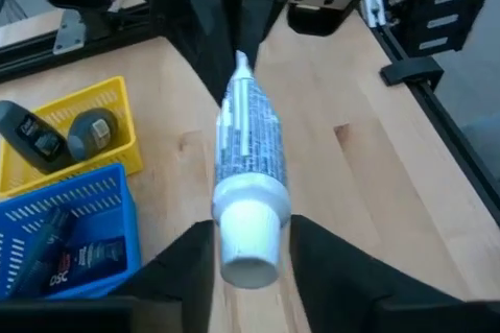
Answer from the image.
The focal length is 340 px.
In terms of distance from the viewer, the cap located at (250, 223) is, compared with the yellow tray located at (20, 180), closer.
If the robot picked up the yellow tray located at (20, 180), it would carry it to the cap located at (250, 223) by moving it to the right in the frame.
